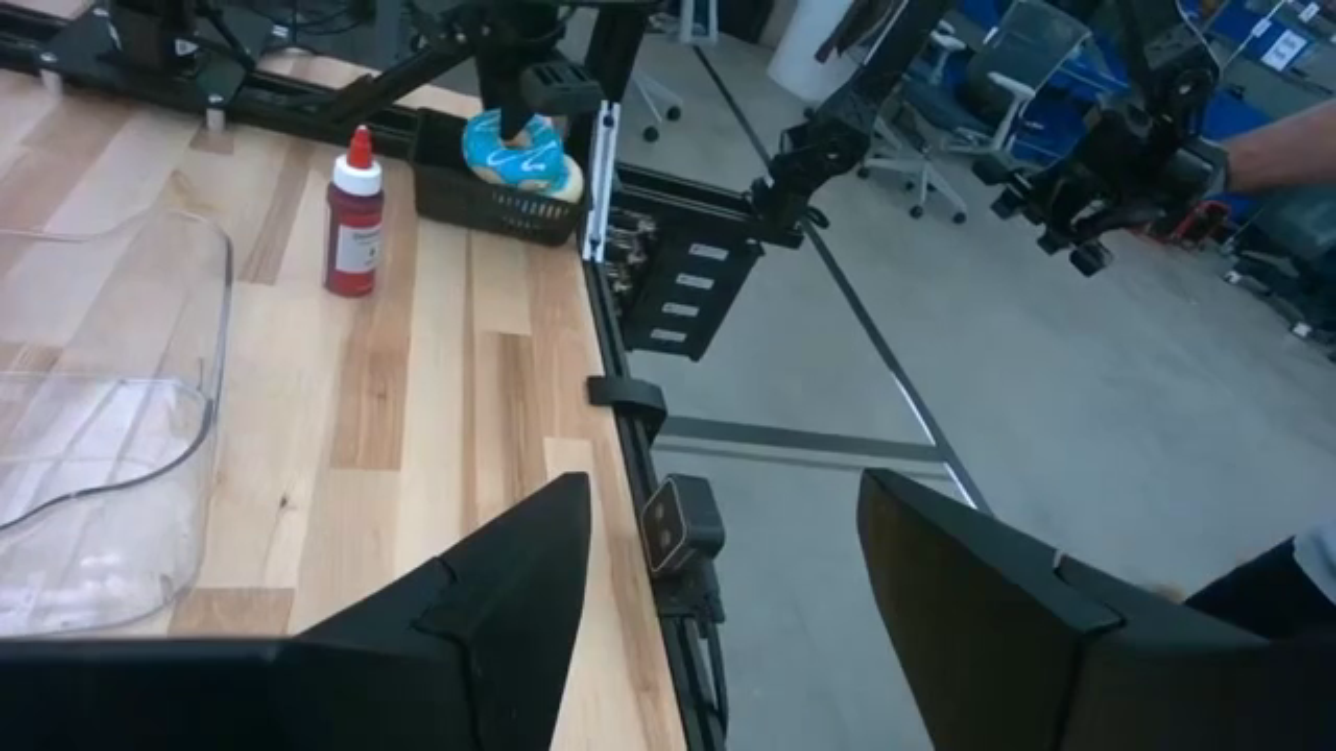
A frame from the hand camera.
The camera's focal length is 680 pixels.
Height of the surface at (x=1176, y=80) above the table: 31.7 centimeters.
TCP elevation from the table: 25.9 centimeters.
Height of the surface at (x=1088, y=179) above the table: 22.8 centimeters.
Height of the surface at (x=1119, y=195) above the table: 23.0 centimeters.
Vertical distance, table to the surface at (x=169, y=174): 0.0 centimeters.
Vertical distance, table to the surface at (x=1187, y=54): 33.3 centimeters.
